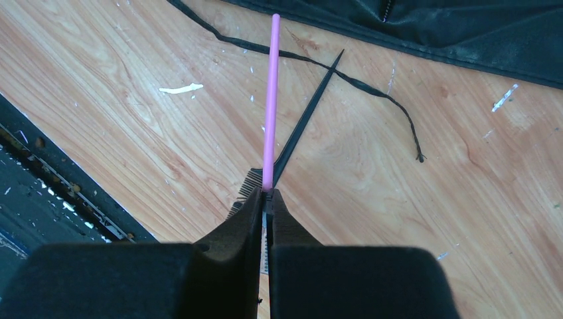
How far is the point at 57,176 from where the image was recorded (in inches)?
10.16

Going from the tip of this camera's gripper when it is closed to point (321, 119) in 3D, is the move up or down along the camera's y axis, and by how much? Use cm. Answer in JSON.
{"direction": "up", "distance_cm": 4.9}

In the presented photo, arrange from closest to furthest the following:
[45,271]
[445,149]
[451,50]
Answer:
[45,271] < [451,50] < [445,149]

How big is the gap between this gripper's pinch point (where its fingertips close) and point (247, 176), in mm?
90

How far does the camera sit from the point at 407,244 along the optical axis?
251 millimetres

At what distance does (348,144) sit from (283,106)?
60 millimetres

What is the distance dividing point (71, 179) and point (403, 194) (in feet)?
0.973

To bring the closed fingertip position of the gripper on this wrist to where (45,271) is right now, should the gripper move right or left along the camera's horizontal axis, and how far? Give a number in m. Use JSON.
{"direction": "left", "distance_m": 0.020}

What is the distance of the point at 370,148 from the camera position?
0.230 meters

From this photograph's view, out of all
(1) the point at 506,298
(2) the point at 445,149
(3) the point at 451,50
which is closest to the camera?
(3) the point at 451,50

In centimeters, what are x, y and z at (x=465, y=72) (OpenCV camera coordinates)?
(14.2, -6.4, 21.4)

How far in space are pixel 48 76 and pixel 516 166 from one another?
380 millimetres

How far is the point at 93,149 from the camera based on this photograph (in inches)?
9.13

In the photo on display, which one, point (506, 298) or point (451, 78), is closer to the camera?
point (451, 78)

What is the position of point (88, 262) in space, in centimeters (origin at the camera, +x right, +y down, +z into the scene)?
(-2.1, 1.2, 3.2)

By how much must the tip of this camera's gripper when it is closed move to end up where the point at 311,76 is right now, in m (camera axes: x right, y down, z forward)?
(0.031, -0.081, 0.067)

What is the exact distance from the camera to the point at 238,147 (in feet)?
0.756

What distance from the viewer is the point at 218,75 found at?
0.217 metres

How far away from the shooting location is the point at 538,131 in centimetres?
22.5

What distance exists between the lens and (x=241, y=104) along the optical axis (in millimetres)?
222

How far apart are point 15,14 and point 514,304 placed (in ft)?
1.583

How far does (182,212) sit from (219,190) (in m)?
0.039

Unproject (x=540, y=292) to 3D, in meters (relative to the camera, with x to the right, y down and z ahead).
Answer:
(0.242, 0.125, 0.262)

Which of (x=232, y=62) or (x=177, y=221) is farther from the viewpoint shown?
(x=177, y=221)

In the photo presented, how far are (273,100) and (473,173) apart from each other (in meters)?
0.194

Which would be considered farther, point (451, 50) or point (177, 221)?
point (177, 221)

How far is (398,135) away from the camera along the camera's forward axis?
227 millimetres
